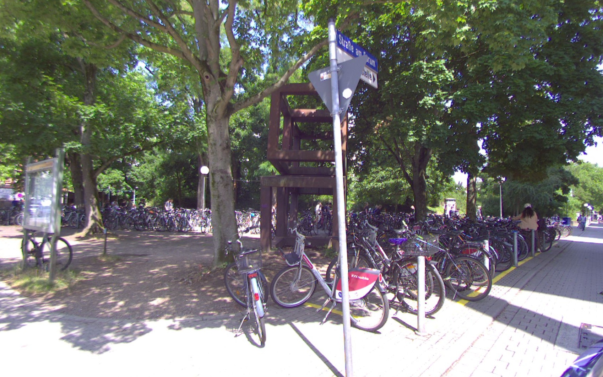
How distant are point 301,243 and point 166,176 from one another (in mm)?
31295

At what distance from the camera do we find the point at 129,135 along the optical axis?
1283 cm

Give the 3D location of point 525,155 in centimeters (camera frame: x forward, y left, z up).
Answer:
(1004, -633, 91)

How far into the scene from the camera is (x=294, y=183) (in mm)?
9264

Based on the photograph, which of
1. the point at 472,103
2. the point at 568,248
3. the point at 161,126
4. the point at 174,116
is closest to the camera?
the point at 472,103

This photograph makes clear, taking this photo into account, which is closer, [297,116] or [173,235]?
[297,116]

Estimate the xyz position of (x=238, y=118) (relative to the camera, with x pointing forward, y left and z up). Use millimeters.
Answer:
(32129, 5725, 6188)

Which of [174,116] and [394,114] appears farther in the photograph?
[174,116]

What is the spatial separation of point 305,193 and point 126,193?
35.3 meters

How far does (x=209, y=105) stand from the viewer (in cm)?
611

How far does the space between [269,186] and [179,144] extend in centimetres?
643

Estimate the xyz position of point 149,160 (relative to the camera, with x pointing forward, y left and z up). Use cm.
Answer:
(3666, 1587, 283)

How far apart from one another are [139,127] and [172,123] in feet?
3.62

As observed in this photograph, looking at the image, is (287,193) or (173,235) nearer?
(287,193)

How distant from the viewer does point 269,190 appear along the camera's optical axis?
9.39 metres

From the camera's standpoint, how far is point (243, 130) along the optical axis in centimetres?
3146

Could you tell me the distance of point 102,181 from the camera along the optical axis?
127ft

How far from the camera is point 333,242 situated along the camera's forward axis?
9177 millimetres

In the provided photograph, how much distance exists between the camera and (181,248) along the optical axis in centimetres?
1118

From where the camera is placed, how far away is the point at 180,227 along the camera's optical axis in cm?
1760

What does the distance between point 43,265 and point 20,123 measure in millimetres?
6820

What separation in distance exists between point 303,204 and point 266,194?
94.6 feet

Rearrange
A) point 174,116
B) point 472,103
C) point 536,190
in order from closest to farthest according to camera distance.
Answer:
point 472,103
point 174,116
point 536,190
